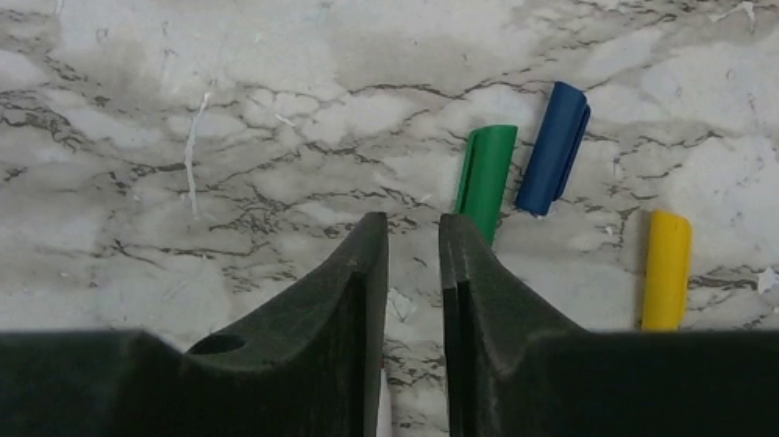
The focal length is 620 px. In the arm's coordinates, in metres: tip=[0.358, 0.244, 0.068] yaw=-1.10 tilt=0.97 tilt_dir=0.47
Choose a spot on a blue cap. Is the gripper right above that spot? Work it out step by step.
Blue cap: pixel (567, 116)
Where the gripper would land: (419, 219)
Offset right in the picture ≈ 0.048 m
Offset up in the picture ≈ 0.032 m
Picture right, in the arm's axes = (cos(yaw), sin(yaw)) = (cos(-1.10), sin(-1.10)) = (0.454, -0.891)
Picture up, in the arm's axes = (-sin(yaw), cos(yaw)) = (0.891, 0.454)
Move = offset right · picture right + offset up · picture up = 0.048 · (0.454, -0.891) + 0.032 · (0.891, 0.454) = (0.050, -0.028) m
New position = tip + move = (0.358, 0.244) + (0.050, -0.028) = (0.408, 0.216) m
Length of the move = √(0.050² + (-0.028)²) = 0.057 m
Lined up (within 0.02 m)? 0.057 ≥ 0.02, so no
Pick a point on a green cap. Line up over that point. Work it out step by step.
Green cap: pixel (490, 145)
Where the gripper would land: (419, 219)
Offset right in the picture ≈ 0.023 m
Offset up in the picture ≈ 0.023 m
Picture right, in the arm's axes = (cos(yaw), sin(yaw)) = (cos(-1.10), sin(-1.10)) = (0.454, -0.891)
Picture up, in the arm's axes = (-sin(yaw), cos(yaw)) = (0.891, 0.454)
Move = offset right · picture right + offset up · picture up = 0.023 · (0.454, -0.891) + 0.023 · (0.891, 0.454) = (0.031, -0.010) m
New position = tip + move = (0.358, 0.244) + (0.031, -0.010) = (0.389, 0.234) m
Length of the move = √(0.031² + (-0.010)²) = 0.033 m
Lined up to begin with (within 0.02 m)? 0.033 ≥ 0.02, so no
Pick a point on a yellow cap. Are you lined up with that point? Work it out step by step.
Yellow cap: pixel (670, 236)
Where the gripper would land: (419, 219)
Offset right in the picture ≈ 0.079 m
Offset up in the picture ≈ -0.005 m
Picture right, in the arm's axes = (cos(yaw), sin(yaw)) = (cos(-1.10), sin(-1.10)) = (0.454, -0.891)
Picture up, in the arm's axes = (-sin(yaw), cos(yaw)) = (0.891, 0.454)
Move = offset right · picture right + offset up · picture up = 0.079 · (0.454, -0.891) + (-0.005) · (0.891, 0.454) = (0.031, -0.073) m
New position = tip + move = (0.358, 0.244) + (0.031, -0.073) = (0.389, 0.171) m
Length of the move = √(0.031² + (-0.073)²) = 0.079 m
Lined up (within 0.02 m)? 0.079 ≥ 0.02, so no
